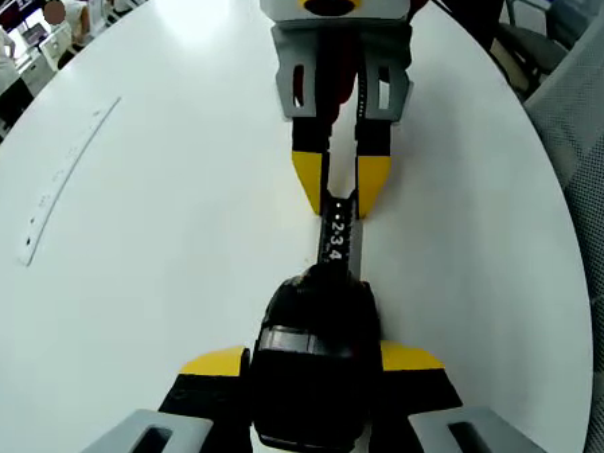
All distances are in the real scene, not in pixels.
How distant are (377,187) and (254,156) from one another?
12.0 centimetres

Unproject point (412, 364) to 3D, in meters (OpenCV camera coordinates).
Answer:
(0.037, 0.049, 0.086)

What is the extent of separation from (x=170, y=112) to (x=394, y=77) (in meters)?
0.281

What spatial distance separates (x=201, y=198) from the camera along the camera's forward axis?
0.773 ft

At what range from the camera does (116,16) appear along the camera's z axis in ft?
6.578

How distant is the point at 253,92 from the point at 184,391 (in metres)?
0.308

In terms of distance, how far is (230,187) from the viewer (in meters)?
0.236

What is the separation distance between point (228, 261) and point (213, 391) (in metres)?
0.131

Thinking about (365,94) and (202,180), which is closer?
(365,94)

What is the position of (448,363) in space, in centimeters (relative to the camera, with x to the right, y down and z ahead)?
(8.9, 8.8, 14.7)

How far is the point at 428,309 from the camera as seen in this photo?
0.545 feet

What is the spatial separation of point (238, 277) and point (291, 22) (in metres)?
0.173

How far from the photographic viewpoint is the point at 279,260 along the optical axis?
0.652 ft

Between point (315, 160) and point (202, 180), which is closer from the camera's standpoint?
point (315, 160)

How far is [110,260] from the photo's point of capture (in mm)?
220

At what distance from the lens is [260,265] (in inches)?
7.82

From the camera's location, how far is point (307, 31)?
0.152 meters

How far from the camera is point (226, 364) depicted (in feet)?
0.310

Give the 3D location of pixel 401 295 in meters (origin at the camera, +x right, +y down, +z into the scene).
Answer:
(0.064, 0.045, 0.174)

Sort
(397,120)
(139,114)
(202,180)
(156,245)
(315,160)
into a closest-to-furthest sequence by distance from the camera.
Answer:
1. (397,120)
2. (315,160)
3. (156,245)
4. (202,180)
5. (139,114)

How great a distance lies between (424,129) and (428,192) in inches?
2.90

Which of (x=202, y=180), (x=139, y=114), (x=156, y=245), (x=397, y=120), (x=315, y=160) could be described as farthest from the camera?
(x=139, y=114)

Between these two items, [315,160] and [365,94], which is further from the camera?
[315,160]
